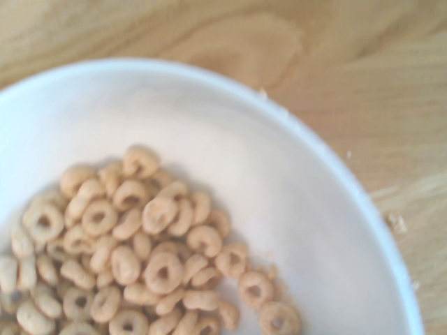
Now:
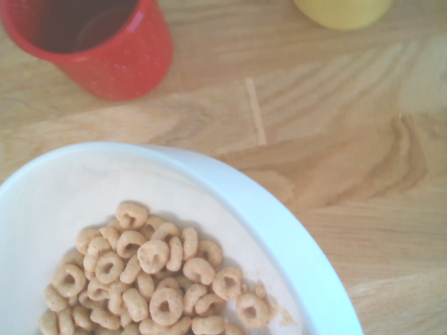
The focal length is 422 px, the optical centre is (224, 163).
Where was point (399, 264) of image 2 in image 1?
out of view
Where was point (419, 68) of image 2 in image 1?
out of view
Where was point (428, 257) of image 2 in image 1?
out of view
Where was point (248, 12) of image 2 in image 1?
out of view
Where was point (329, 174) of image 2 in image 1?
[359, 5]
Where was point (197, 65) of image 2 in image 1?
out of view
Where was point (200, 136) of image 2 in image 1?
out of view
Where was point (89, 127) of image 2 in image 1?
out of view
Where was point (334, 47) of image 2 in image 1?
out of view
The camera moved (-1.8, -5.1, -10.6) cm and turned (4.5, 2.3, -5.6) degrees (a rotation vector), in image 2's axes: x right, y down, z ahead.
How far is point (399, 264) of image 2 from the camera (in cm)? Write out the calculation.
Match in image 1: out of view, so can't triangulate
Estimated depth: about 26.4 cm
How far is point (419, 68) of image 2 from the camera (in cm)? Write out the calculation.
Match in image 1: out of view, so can't triangulate
Estimated depth: about 28.6 cm
